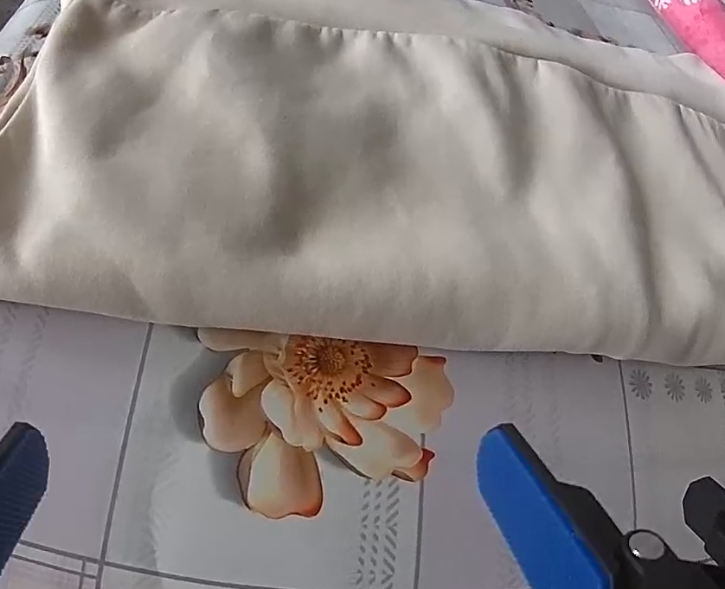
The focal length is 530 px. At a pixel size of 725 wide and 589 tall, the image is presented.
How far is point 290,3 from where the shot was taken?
0.23 m

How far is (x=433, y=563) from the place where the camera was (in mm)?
162

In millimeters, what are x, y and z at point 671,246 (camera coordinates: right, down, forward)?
(158, -23, 235)

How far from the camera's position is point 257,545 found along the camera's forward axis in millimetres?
150

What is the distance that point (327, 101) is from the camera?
213 mm

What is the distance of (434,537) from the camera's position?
0.17 meters

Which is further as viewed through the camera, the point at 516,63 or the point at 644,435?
the point at 516,63

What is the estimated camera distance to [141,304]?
0.534 ft

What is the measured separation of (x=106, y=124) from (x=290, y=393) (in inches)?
4.84

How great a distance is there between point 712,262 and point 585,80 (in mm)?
115

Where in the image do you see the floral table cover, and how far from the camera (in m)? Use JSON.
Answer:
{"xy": [256, 587], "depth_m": 0.144}

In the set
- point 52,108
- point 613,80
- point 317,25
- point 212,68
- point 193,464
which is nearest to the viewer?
point 193,464

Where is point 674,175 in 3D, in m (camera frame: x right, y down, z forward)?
(0.177, -0.063, 0.255)

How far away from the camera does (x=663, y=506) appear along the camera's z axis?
0.19m

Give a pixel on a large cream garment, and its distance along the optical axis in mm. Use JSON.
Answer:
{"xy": [368, 189], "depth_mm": 205}

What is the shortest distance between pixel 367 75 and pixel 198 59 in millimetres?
75

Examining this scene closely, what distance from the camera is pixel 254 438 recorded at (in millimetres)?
168

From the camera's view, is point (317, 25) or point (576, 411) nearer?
point (576, 411)

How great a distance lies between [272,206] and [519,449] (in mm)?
121
